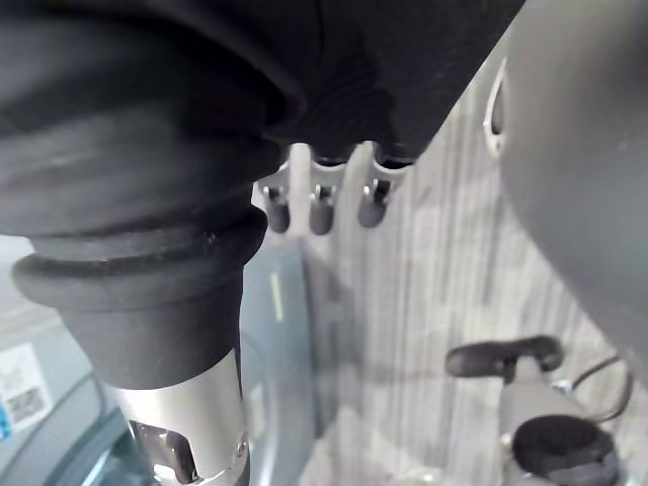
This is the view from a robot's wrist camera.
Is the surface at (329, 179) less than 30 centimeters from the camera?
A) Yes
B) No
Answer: A
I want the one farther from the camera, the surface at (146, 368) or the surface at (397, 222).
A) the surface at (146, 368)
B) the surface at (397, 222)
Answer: B
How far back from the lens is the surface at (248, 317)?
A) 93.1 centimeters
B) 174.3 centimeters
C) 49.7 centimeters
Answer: C
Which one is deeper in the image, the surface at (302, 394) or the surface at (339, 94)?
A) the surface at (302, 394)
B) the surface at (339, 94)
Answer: A
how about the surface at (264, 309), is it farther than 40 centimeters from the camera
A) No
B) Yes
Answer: B
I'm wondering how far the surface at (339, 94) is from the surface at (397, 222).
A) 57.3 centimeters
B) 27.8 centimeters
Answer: A
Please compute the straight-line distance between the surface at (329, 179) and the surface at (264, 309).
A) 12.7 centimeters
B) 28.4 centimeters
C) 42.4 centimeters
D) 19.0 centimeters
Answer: C
